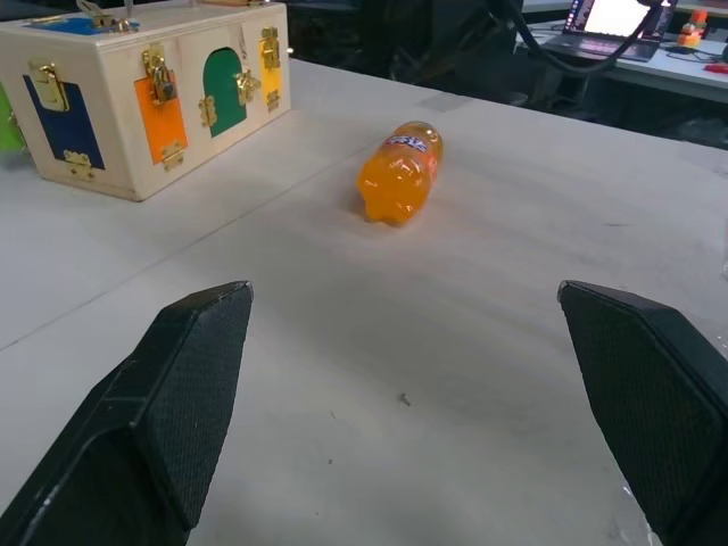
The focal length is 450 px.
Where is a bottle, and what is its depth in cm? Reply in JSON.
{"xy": [395, 181], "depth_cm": 32.3}
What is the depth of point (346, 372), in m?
0.220
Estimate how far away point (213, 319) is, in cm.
8.0
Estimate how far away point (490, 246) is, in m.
0.319
